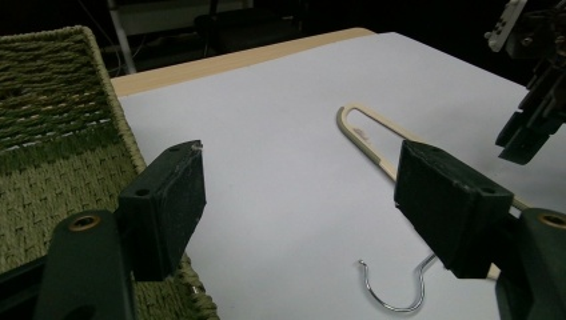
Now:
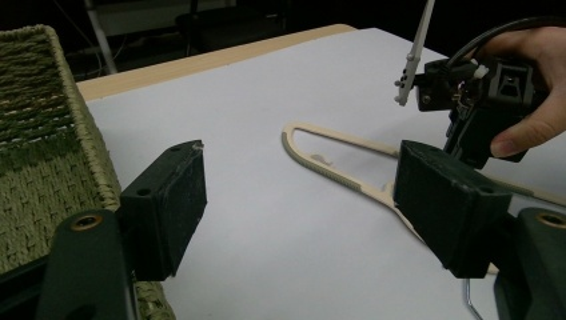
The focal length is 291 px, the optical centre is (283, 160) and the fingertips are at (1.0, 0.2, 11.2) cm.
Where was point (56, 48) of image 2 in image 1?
[94, 48]
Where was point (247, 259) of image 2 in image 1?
[266, 254]
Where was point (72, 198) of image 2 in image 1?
[102, 190]
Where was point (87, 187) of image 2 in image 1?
[115, 180]
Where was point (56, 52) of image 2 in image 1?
[95, 52]
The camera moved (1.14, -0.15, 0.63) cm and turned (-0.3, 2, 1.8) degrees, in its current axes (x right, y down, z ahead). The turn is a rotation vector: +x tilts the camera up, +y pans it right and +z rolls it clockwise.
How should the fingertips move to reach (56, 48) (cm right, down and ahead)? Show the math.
Match in image 1: (94, 48)
Lens distortion: small
With the camera's turn undone = (94, 48) rotated by (0.3, -2, -1.8) degrees = (75, 50)
Parallax in x = 75 − 56 = 19 px
Pixels from centre = 75 − 283 = -208 px
Depth = (focal length × move right − pixels from centre × move ahead) ÷ parallax = (291 × 1.14 − (-208) × 0.63) ÷ 19 = (331.74 − (-131.04)) ÷ 19 = 462.78 ÷ 19 = 24.4 cm
Right of the camera ≈ -19.2 cm
Down from the camera ≈ -9.5 cm
From the fingertips = (right, down, depth) − fingertips = (-19.2, -9.5, 24.4) − (1.0, 0.2, 11.2) = (-20.2, -9.7, 13.2) cm
Between the fingers? no
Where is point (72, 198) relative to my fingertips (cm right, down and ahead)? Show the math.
Match in image 1: (102, 190)
Lens distortion: small
With the camera's turn undone = (102, 190) rotated by (0.3, -2, -1.8) degrees = (89, 195)
Parallax in x = 89 − 72 = 17 px
Pixels from centre = 89 − 283 = -194 px
Depth = (focal length × move right − pixels from centre × move ahead) ÷ parallax = (291 × 1.14 − (-194) × 0.63) ÷ 17 = (331.74 − (-122.22)) ÷ 17 = 453.96 ÷ 17 = 26.7 cm
Right of the camera = (x − centre x) × depth ÷ focal length = (72 − 283) × 26.7 ÷ 291 = -19.4 cm
Down from the camera = (y − centre y) × depth ÷ focal length = (198 − 160) × 26.7 ÷ 291 = 3.5 cm
From the fingertips = (right, down, depth) − fingertips = (-19.4, 3.5, 26.7) − (1.0, 0.2, 11.2) = (-20.4, 3.3, 15.5) cm
Between the fingers? no
